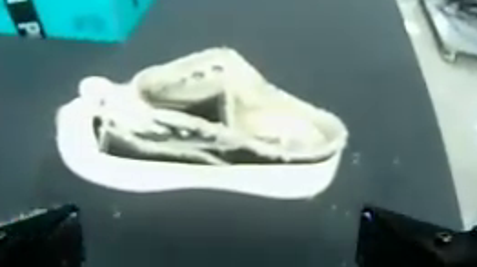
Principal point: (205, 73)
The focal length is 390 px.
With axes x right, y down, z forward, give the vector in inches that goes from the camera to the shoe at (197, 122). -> (-0.6, 1.2, 10.8)
